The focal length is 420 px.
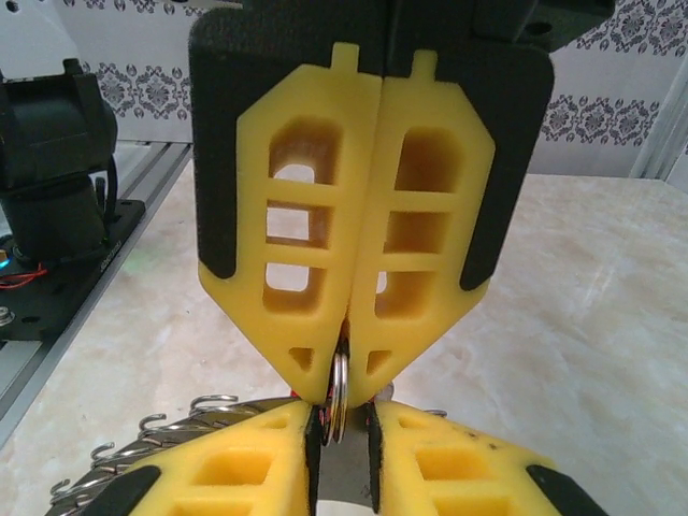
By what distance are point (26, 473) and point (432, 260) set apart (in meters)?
0.235

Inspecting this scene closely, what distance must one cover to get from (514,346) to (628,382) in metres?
0.076

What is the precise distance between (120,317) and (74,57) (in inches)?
6.99

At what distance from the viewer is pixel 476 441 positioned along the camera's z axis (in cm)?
7.1

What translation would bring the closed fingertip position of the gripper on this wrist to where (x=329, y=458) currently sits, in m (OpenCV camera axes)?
(-0.004, 0.010, 0.003)

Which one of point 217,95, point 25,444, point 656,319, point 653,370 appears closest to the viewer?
point 217,95

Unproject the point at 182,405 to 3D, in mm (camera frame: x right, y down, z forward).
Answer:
(-93, 82, 241)

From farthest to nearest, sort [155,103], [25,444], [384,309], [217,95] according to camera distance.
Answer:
[155,103], [25,444], [384,309], [217,95]

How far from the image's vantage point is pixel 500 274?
386 millimetres

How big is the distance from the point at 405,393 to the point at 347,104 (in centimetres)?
22.9

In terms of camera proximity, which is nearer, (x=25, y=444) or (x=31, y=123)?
(x=25, y=444)

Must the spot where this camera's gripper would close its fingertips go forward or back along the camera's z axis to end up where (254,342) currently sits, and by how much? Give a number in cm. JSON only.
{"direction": "back", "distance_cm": 1.7}

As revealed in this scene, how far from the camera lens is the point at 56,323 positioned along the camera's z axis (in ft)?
0.916

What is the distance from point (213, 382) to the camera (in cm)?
25.8

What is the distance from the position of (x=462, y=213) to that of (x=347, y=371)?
3.6cm

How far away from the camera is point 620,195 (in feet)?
1.901

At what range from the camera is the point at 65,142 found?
0.922 ft

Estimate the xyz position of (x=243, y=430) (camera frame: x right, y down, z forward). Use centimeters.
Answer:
(-1.8, 3.0, 7.5)

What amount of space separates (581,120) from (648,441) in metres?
0.554

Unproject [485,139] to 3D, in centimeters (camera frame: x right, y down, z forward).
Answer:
(2.2, -2.0, 6.7)

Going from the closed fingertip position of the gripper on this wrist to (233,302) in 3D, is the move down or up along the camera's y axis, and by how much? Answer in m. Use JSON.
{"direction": "up", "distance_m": 0.028}

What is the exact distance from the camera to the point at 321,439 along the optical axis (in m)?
0.088

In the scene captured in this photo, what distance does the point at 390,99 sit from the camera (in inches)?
2.46

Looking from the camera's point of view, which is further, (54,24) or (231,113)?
(54,24)

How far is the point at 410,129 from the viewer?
65 millimetres

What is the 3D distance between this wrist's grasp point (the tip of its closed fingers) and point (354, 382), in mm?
15
